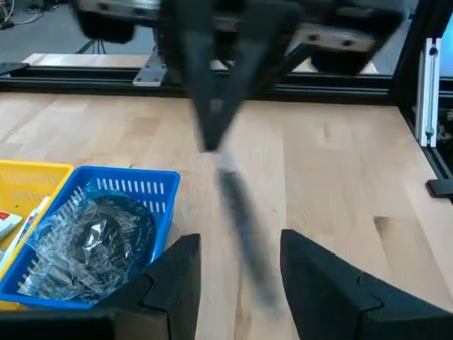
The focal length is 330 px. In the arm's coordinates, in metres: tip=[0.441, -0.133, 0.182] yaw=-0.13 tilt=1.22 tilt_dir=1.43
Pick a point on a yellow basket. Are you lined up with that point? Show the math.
Yellow basket: pixel (5, 185)
Going straight down, the gripper lands: below the picture
Error right in the picture ~ -0.238 m
Error up in the picture ~ 0.210 m
Picture right, in the arm's axes = (cos(yaw), sin(yaw)) = (cos(-0.13), sin(-0.13)) = (0.992, -0.130)
Picture up, in the arm's axes = (-sin(yaw), cos(yaw)) = (0.130, 0.992)
Move = error right * picture right + error up * picture up = -0.238 * (0.992, -0.130) + 0.210 * (0.130, 0.992) = (-0.209, 0.239) m
Goal = tip + move = (0.441, -0.133) + (-0.209, 0.239) = (0.232, 0.106) m
Distance to move = sqrt((-0.209)**2 + 0.239**2) = 0.317 m
Lined up (within 0.02 m)? 0.317 >= 0.02, so no
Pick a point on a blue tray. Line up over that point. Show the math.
Blue tray: pixel (150, 186)
Going straight down, the gripper lands: below the picture
Error right in the picture ~ -0.067 m
Error up in the picture ~ 0.184 m
Picture right, in the arm's axes = (cos(yaw), sin(yaw)) = (cos(-0.13), sin(-0.13)) = (0.992, -0.130)
Picture up, in the arm's axes = (-sin(yaw), cos(yaw)) = (0.130, 0.992)
Move = error right * picture right + error up * picture up = -0.067 * (0.992, -0.130) + 0.184 * (0.130, 0.992) = (-0.043, 0.191) m
Goal = tip + move = (0.441, -0.133) + (-0.043, 0.191) = (0.398, 0.058) m
Distance to move = sqrt((-0.043)**2 + 0.191**2) = 0.196 m
Already lined up (within 0.02 m)? 0.196 >= 0.02, so no
